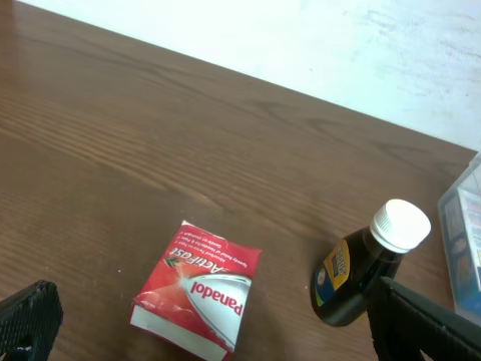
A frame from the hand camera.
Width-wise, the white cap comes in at 3.0 centimeters.
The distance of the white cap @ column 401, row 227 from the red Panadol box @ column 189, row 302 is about 14.4 centimeters.
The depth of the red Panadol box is 21.7 centimeters.
